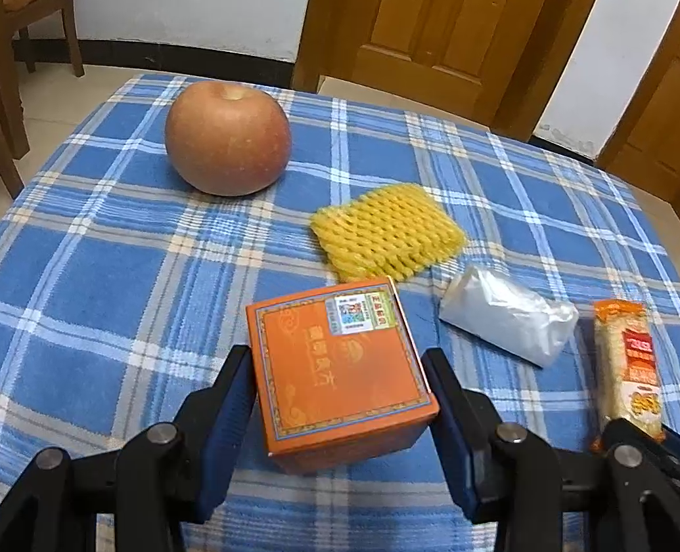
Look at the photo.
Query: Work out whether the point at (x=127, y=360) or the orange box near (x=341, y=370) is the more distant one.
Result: the point at (x=127, y=360)
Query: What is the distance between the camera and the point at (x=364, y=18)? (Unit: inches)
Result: 54.8 in
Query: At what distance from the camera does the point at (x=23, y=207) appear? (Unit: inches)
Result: 7.7 in
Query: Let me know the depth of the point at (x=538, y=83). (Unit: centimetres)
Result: 127.0 cm
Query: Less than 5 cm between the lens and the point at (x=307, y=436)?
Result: no
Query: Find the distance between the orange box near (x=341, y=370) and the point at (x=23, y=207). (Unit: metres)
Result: 0.230 m
